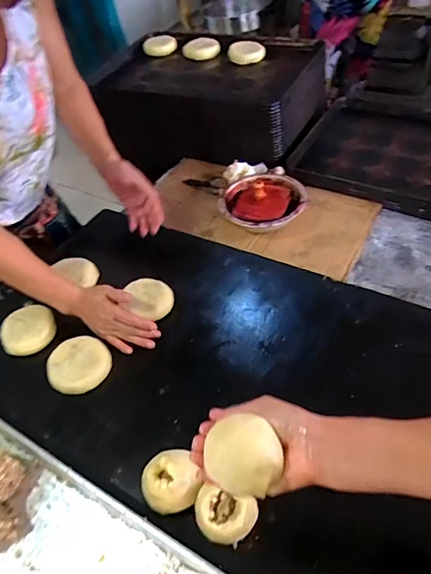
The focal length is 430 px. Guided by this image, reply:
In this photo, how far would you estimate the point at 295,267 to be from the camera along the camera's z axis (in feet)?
2.842

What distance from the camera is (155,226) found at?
0.896m

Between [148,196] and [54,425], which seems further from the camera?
[148,196]

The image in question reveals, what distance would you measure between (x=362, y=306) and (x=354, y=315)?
2.3 centimetres

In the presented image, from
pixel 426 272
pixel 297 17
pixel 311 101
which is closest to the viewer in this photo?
pixel 426 272

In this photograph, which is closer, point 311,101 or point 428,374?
point 428,374

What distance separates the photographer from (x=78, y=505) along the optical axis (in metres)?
0.597

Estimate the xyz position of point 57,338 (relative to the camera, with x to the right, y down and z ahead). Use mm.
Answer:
(-296, 96, 812)

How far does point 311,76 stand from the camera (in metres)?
1.231

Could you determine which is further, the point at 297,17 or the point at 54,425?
the point at 297,17

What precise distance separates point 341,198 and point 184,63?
654 millimetres

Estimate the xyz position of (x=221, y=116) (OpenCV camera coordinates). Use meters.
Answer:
(0.015, -0.421, 1.066)

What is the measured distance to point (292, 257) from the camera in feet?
2.917

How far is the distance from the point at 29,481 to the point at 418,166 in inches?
41.15

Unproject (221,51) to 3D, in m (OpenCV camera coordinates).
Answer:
(0.016, -0.689, 1.264)

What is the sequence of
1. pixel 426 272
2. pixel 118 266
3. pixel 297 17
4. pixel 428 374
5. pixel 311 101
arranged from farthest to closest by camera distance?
pixel 297 17
pixel 311 101
pixel 118 266
pixel 426 272
pixel 428 374

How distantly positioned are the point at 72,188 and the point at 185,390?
2.016 meters

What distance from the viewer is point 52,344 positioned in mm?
806

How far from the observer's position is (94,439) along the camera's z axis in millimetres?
665

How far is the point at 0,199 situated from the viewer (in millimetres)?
856

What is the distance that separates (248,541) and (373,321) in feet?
1.318

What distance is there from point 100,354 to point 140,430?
151 millimetres

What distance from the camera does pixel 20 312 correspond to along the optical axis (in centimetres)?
81.9
